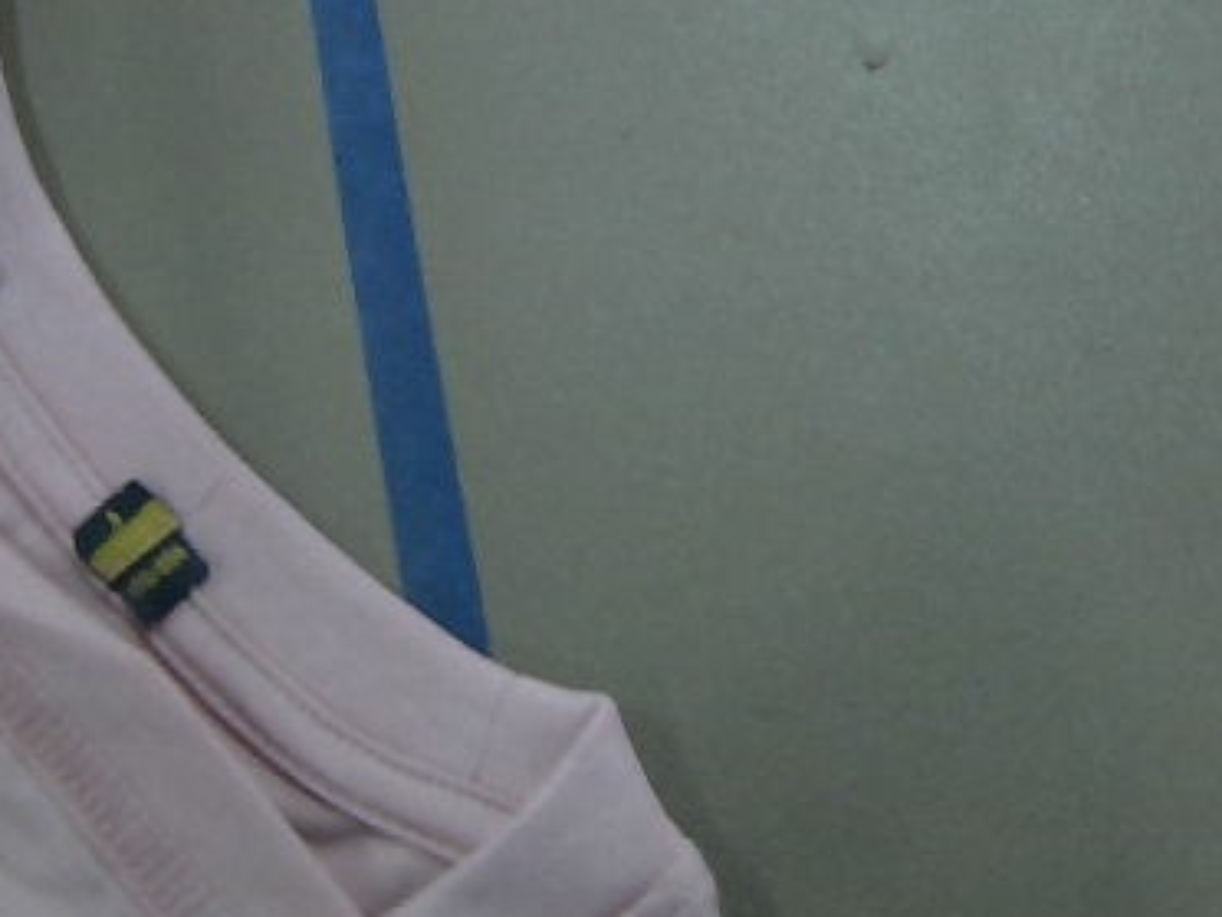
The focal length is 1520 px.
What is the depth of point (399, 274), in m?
0.21
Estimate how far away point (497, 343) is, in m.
0.21
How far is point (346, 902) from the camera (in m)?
0.18
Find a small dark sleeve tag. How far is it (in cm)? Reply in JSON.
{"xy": [129, 543], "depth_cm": 20.2}
